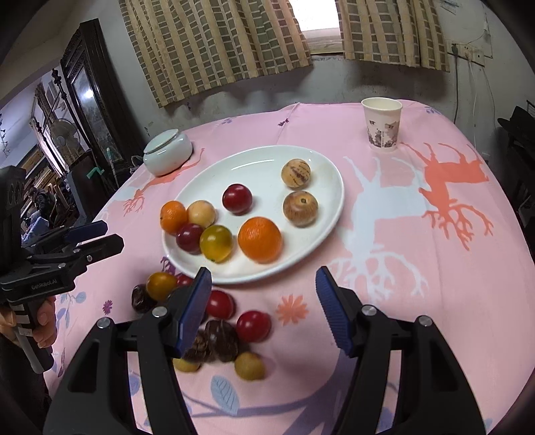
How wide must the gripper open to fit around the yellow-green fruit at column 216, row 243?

about 1.6 in

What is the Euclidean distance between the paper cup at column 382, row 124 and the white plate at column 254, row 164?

about 9.1 in

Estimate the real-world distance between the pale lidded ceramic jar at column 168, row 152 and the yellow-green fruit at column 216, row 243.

about 13.6 in

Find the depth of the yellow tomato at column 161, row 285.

about 8.3 in

